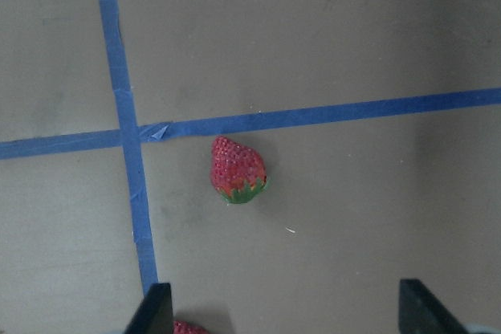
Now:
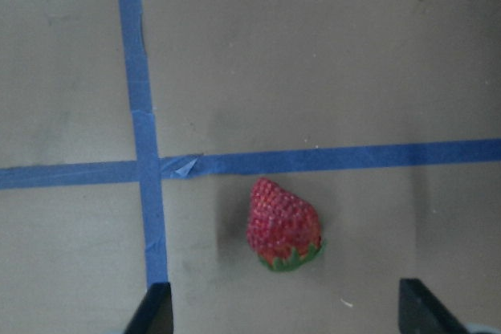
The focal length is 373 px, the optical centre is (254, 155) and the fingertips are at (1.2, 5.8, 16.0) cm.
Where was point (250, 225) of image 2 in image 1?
[213, 168]
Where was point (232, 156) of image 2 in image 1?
[195, 121]
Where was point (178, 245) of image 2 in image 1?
[157, 194]
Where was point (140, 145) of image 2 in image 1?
[122, 117]
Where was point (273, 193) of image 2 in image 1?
[228, 145]
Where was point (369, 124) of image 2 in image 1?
[297, 92]
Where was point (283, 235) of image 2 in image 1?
[237, 171]
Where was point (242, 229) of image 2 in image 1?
[206, 177]
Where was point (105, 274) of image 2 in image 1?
[98, 222]
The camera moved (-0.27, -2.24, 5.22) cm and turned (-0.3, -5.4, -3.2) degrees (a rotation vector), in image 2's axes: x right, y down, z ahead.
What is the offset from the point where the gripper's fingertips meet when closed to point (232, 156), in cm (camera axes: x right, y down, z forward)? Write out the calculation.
Same point in image 1: (195, 121)
Lens distortion: small
Without the rotation = (195, 121) rotated by (0.3, 5.4, 3.2) degrees = (233, 117)
Disparity in y = 117 - 156 = -39 px
Pixels from centre = 117 - 155 = -38 px
Depth = (focal length · move down - pixels from centre · move ahead) / disparity = (373 · (-2.24) - (-38) · 5.22) / (-39) = (-835.52 - (-198.36)) / (-39) = -637.16 / (-39) = 16.3 cm
Right of the camera = (x - centre x) · depth / focal length = (232 - 254) · 16.3 / 373 = -1.0 cm
Down from the camera = (y - centre y) · depth / focal length = (156 - 155) · 16.3 / 373 = 0.0 cm
From the fingertips = (right, down, depth) - fingertips = (-1.0, 0.0, 16.3) - (1.2, 5.8, 16.0) = (-2.2, -5.8, 0.3) cm
Between the fingers? no
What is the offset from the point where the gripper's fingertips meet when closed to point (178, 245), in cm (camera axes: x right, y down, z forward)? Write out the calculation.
Same point in image 1: (157, 194)
Lens distortion: small
Without the rotation = (157, 194) rotated by (0.3, 5.4, 3.2) degrees = (192, 187)
Disparity in y = 187 - 245 = -58 px
Pixels from centre = 187 - 155 = 32 px
Depth = (focal length · move down - pixels from centre · move ahead) / disparity = (373 · (-2.24) - 32 · 5.22) / (-58) = (-835.52 - 167.04) / (-58) = -1002.56 / (-58) = 17.3 cm
Right of the camera = (x - centre x) · depth / focal length = (178 - 254) · 17.3 / 373 = -3.5 cm
Down from the camera = (y - centre y) · depth / focal length = (245 - 155) · 17.3 / 373 = 4.2 cm
From the fingertips = (right, down, depth) - fingertips = (-3.5, 4.2, 17.3) - (1.2, 5.8, 16.0) = (-4.7, -1.6, 1.3) cm
Between the fingers? maybe
